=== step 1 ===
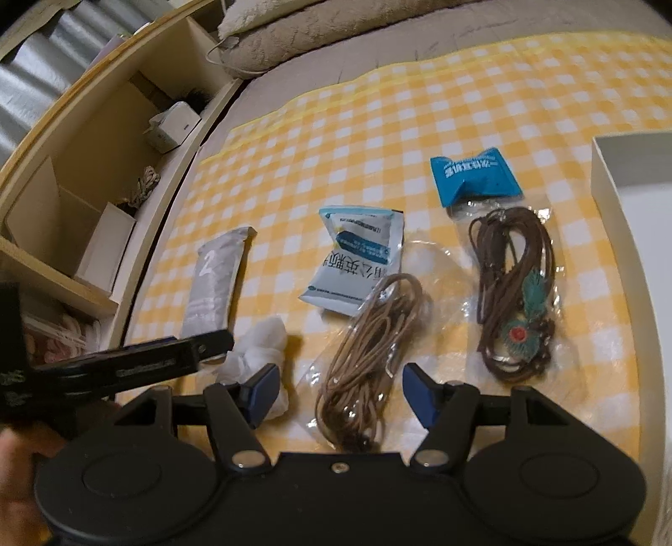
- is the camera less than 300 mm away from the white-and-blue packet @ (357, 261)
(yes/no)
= Yes
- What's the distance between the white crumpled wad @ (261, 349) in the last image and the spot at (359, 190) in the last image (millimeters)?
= 173
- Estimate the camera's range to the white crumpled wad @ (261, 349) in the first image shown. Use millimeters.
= 197
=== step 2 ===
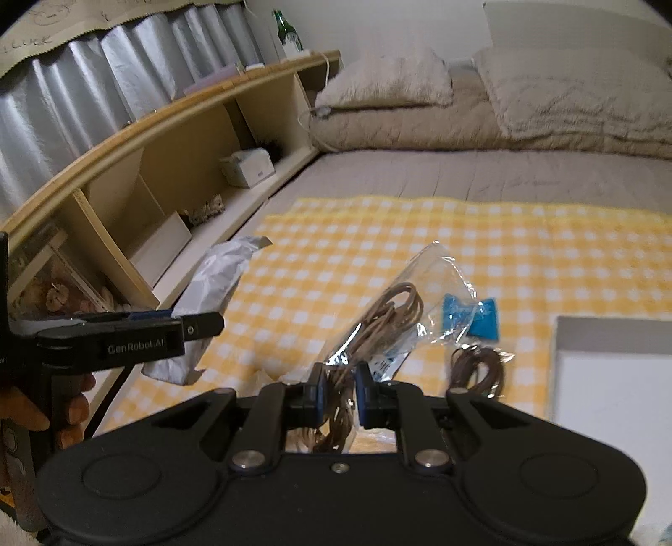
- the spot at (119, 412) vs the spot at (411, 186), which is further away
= spot at (411, 186)
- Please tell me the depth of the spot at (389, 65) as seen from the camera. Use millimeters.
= 695
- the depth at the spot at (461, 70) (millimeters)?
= 722
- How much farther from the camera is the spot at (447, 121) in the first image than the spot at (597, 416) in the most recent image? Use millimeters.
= 78
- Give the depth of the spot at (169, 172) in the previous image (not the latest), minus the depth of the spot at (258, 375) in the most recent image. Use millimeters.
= 184
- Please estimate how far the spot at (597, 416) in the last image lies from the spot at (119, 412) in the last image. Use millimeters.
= 575
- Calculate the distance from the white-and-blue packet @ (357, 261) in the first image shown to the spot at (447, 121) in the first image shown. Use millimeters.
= 187
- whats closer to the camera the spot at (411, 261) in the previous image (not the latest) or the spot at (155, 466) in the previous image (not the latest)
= spot at (155, 466) in the previous image (not the latest)
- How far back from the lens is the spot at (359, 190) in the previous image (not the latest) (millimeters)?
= 283
